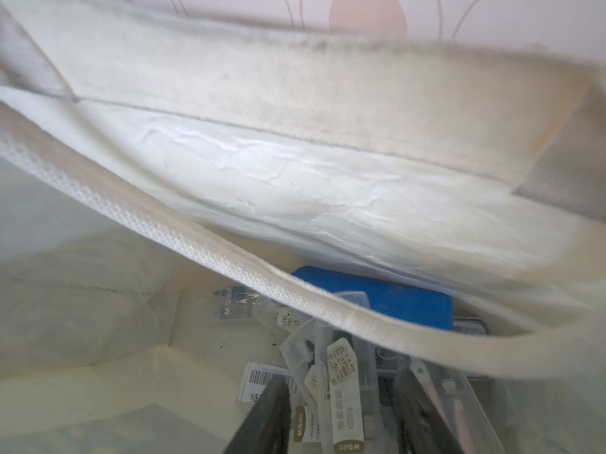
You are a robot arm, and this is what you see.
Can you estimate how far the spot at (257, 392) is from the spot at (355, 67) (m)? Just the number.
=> 0.26
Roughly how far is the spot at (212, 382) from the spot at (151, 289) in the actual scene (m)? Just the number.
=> 0.10
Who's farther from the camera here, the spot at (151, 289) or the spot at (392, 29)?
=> spot at (151, 289)
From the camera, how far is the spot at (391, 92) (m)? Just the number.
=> 0.06
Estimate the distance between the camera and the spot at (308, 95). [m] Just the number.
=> 0.07
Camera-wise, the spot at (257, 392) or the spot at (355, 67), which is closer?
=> spot at (355, 67)
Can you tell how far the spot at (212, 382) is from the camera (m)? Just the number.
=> 0.29
